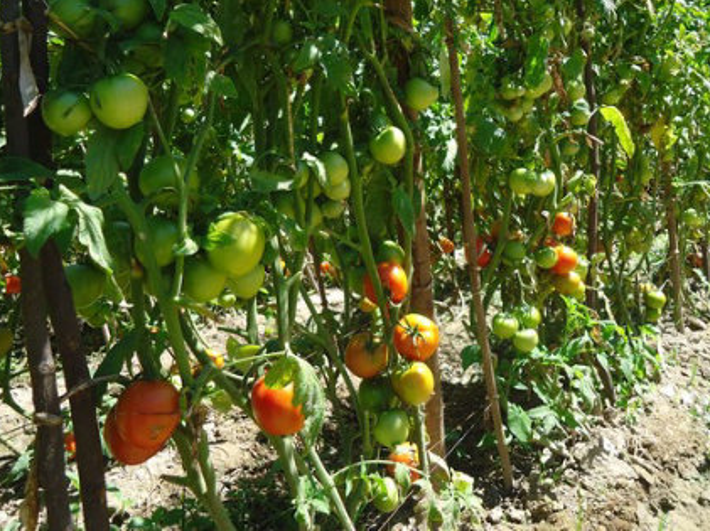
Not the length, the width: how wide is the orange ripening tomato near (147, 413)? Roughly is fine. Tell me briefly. About 7 cm, judging by the image.
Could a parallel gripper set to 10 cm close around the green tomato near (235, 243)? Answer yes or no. yes
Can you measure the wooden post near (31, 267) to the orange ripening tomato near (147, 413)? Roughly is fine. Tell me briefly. About 21 cm, straight-line.
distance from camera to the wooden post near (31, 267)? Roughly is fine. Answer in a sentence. Its depth is about 92 cm.
